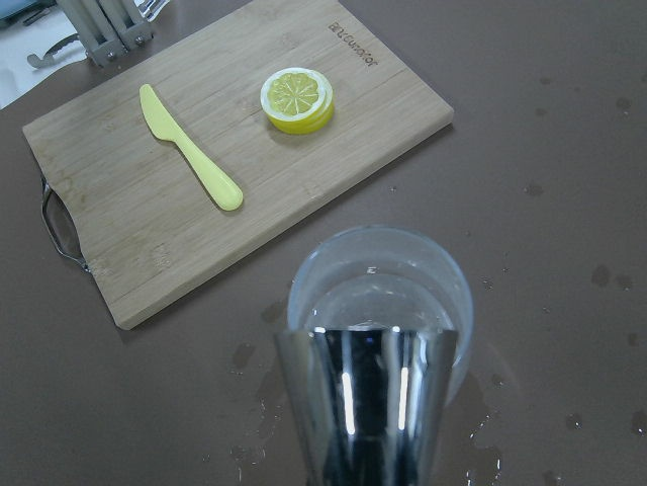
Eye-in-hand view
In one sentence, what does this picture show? A shiny metal cup-like object is in front of a clear cup on a dark table, with a wooden cutting board behind them.
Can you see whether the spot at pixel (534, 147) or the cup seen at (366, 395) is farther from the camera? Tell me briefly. My answer is the spot at pixel (534, 147).
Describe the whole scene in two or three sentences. A wooden cutting board with a metal handle lies on a dark brown tabletop, holding a yellow knife and some lemon slices. Nearby stands a clear cup, with a shiny, tapered metal object in the foreground. Drops of liquid are scattered over the table, and some metal parts show in the top left corner.
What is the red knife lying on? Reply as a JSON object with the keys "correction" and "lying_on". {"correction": "The knife is yellow, not red.", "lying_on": "a wooden cutting board"}
